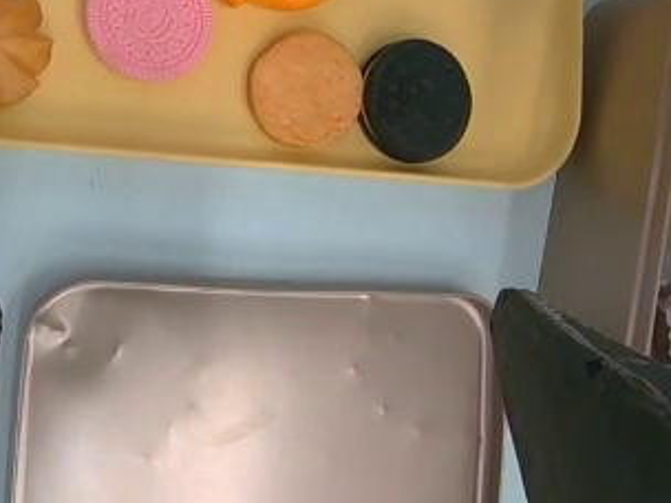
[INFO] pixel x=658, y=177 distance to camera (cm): 32.4
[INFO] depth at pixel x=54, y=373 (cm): 27.5
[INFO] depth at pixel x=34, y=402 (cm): 27.3
